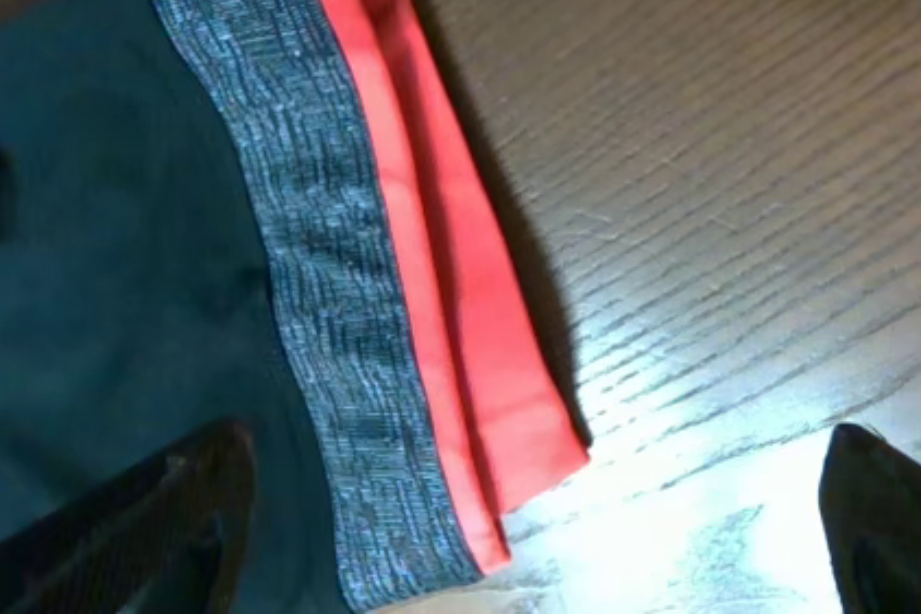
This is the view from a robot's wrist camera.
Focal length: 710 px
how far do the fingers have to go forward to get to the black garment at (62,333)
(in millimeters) 97 mm
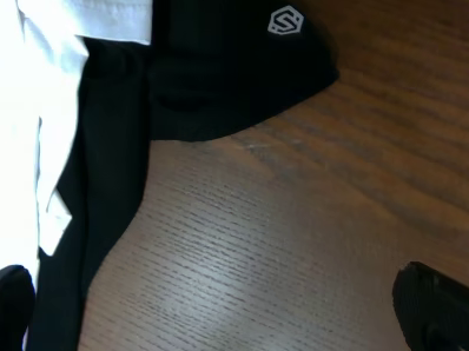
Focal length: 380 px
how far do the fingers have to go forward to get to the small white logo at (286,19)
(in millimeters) 143 mm
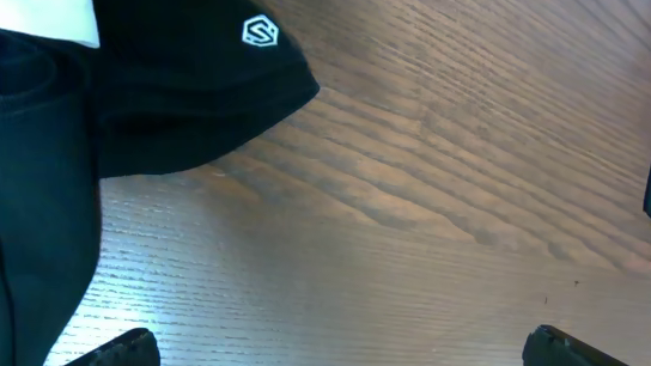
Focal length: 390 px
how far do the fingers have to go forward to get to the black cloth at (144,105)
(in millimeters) 100 mm
